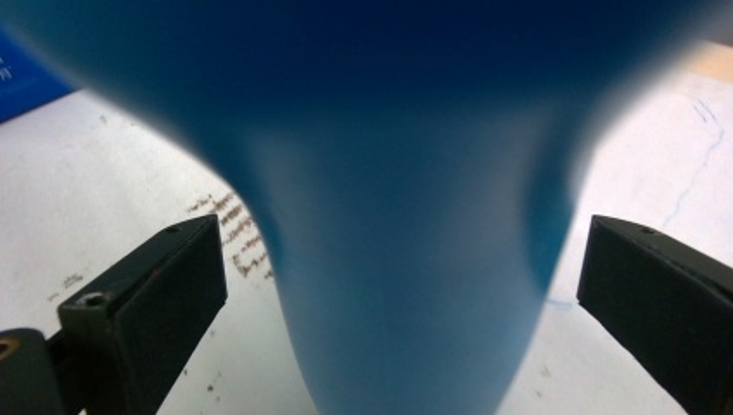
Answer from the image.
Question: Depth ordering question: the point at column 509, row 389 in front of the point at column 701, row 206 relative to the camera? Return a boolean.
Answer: true

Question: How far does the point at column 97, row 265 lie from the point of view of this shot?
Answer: Roughly 18.6 cm from the viewpoint.

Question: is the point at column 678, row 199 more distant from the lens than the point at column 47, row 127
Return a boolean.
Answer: false

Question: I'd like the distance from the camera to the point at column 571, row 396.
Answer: It's roughly 12.9 cm from the lens.

